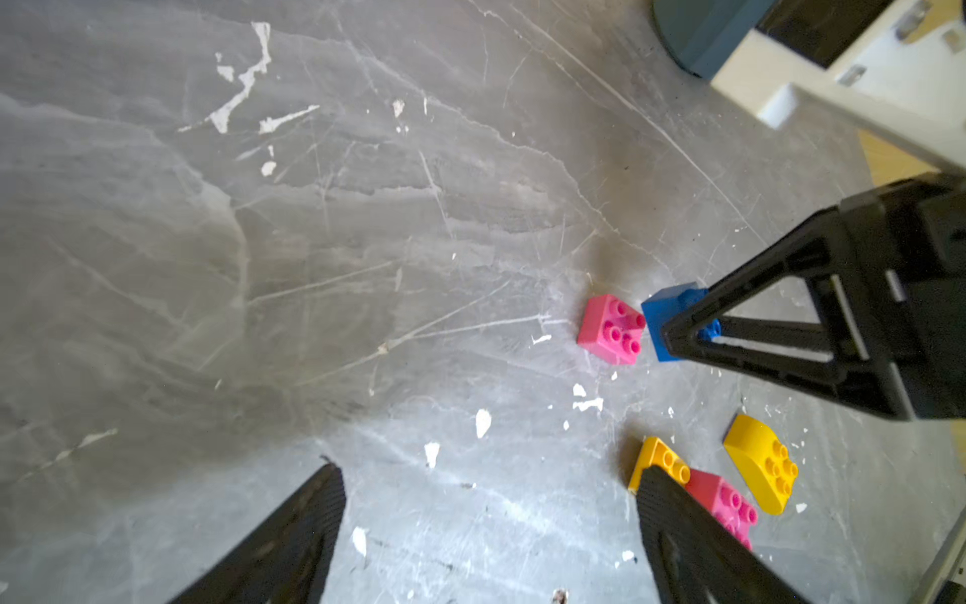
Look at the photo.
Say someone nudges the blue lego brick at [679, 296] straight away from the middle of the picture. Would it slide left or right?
Right

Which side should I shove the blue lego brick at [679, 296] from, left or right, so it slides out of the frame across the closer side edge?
Left

